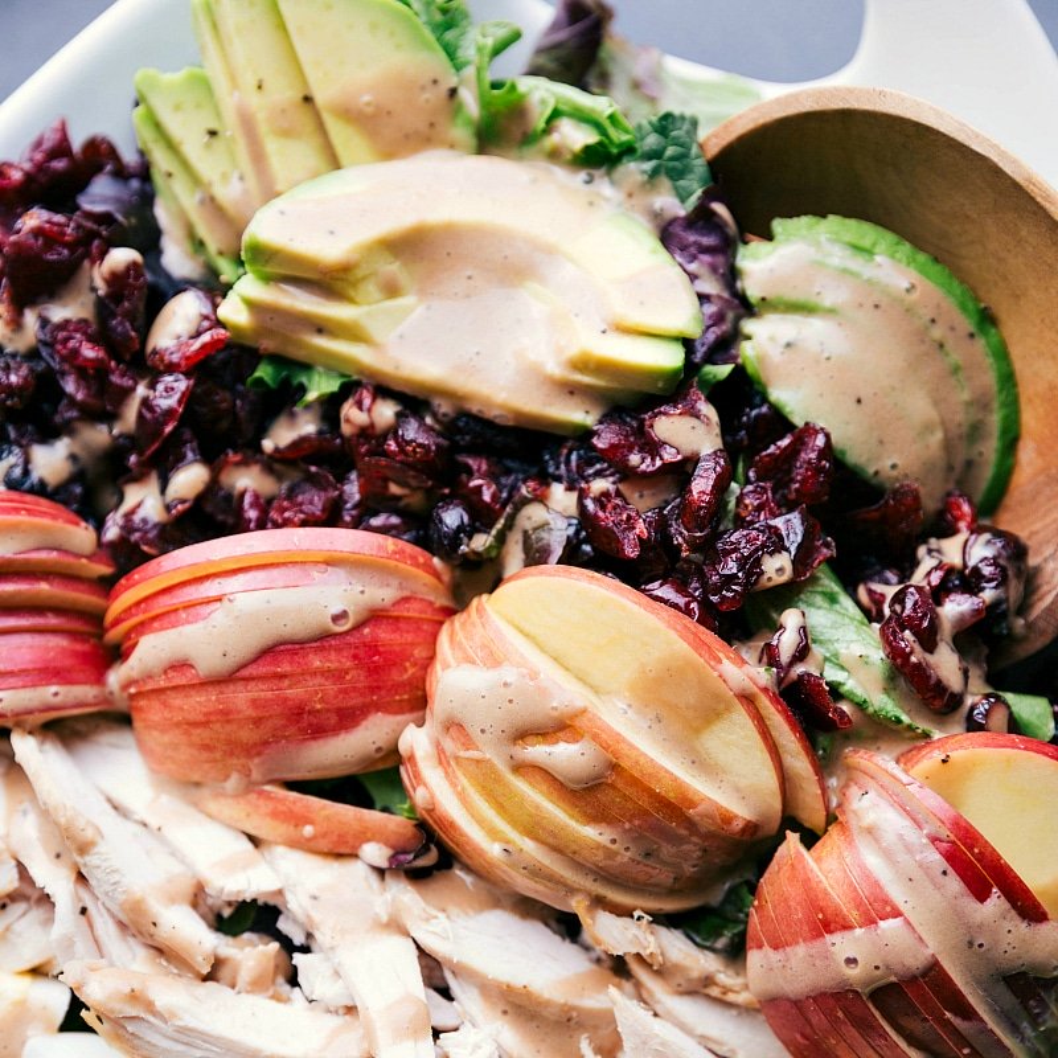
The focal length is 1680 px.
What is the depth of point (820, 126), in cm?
32.4
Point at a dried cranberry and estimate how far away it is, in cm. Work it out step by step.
Pixel: (922, 650)
Opposite edges: (895, 591), (950, 712)
Apparent size = √((950 - 895)² + (712 - 591)²) = 133 px
True size ≈ 2.4 cm
Depth = focal length × true size / apparent size = 1680 × 2.4 / 133 = 30.3 cm
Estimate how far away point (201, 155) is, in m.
0.33
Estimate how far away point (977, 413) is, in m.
0.32
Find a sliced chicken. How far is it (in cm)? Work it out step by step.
Pixel: (117, 854)
Opposite edges: (16, 733), (209, 966)
Apparent size = √((209 - 16)² + (966 - 733)²) = 303 px
True size ≈ 5.6 cm
Depth = focal length × true size / apparent size = 1680 × 5.6 / 303 = 31.0 cm
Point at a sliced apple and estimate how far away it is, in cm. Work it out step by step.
Pixel: (593, 746)
Opposite edges: (438, 659), (763, 837)
Apparent size = √((763 - 438)² + (837 - 659)²) = 371 px
True size ≈ 6.4 cm
Depth = focal length × true size / apparent size = 1680 × 6.4 / 371 = 29.0 cm
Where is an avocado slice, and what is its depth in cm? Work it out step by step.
Pixel: (466, 287)
Opposite edges: (244, 251), (700, 327)
Apparent size = √((700 - 244)² + (327 - 251)²) = 462 px
True size ≈ 8.7 cm
Depth = focal length × true size / apparent size = 1680 × 8.7 / 462 = 31.6 cm
